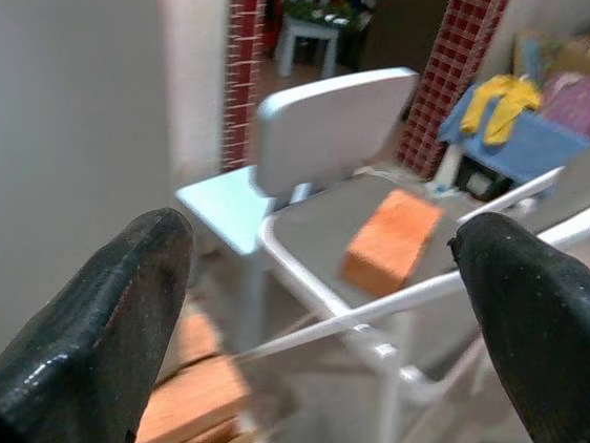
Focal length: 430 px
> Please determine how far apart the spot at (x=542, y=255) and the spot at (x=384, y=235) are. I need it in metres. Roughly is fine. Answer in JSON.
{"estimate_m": 0.61}
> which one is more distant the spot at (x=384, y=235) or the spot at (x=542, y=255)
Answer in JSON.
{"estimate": "spot at (x=384, y=235)"}
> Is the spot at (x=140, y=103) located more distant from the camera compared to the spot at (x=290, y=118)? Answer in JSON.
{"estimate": false}
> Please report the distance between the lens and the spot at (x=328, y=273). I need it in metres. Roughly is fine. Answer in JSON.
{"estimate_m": 0.66}
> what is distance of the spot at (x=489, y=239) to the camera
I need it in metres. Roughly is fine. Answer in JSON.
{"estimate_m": 0.09}
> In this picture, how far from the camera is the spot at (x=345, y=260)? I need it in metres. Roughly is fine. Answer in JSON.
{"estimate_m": 0.64}
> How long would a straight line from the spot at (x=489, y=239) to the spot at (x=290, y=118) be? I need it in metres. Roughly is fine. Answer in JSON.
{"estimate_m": 0.54}
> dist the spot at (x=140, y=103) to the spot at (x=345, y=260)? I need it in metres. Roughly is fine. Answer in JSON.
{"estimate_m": 0.37}
